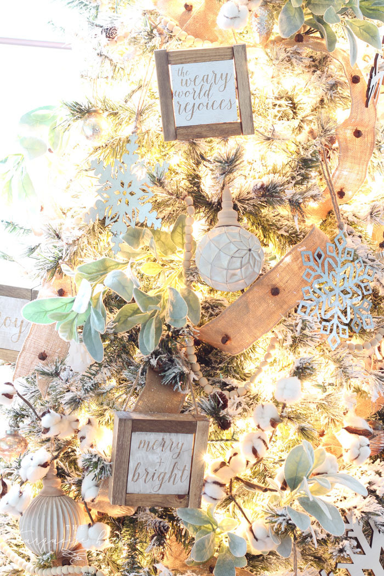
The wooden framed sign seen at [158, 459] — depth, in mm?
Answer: approximately 927 mm
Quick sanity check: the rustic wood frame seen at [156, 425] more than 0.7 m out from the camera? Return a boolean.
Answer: true
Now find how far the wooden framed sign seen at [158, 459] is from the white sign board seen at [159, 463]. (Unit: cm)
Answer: approximately 0.6 cm
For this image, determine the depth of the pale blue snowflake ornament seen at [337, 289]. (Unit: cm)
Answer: approximately 95.5 cm
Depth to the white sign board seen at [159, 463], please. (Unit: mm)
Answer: approximately 928 mm
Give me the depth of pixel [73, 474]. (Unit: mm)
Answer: approximately 1053 mm
